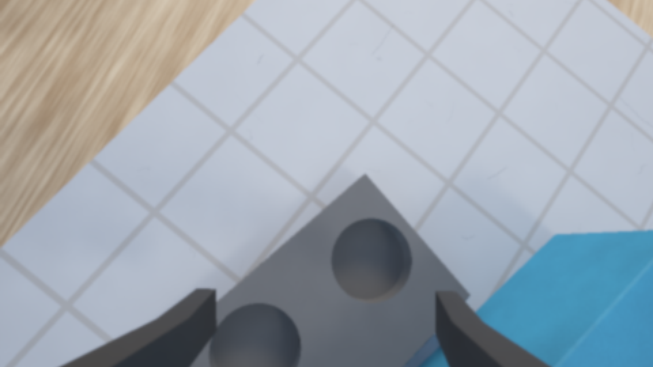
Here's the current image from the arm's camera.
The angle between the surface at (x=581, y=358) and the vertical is 90°.
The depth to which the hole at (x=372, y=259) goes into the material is 0.5 inches.
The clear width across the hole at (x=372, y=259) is 1.5 inches.
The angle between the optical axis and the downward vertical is 11°.
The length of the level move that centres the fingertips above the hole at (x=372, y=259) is 1.2 inches.
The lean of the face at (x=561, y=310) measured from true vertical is 0°.
